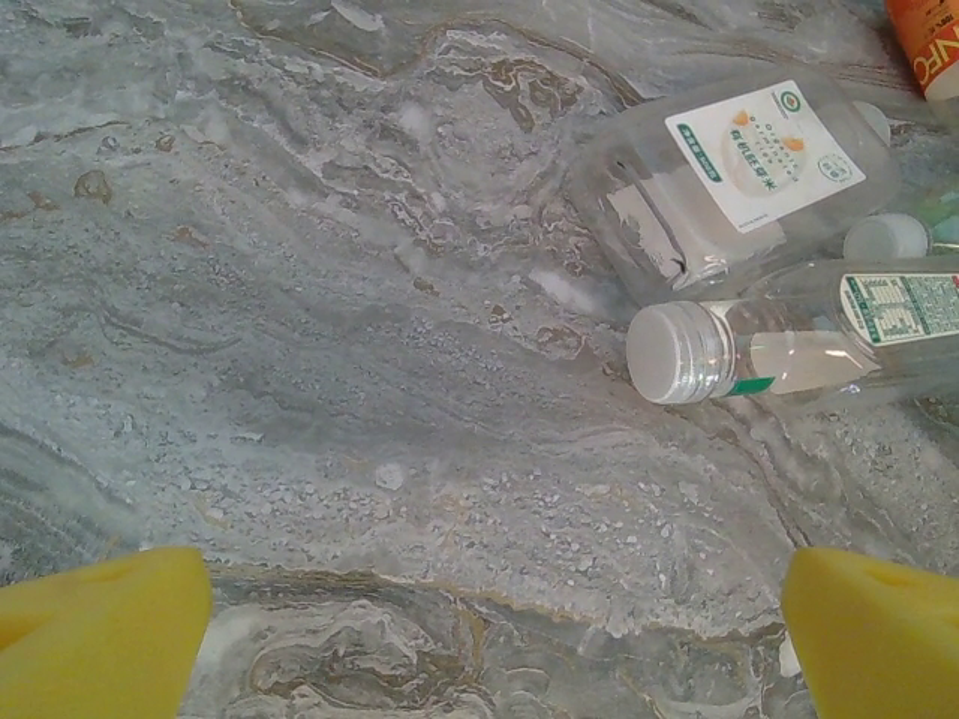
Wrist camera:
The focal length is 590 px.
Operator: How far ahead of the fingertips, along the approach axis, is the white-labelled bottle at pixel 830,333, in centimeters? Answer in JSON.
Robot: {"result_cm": 14.2}
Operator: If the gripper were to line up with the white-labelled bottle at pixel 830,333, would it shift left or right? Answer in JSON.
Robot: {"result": "right"}
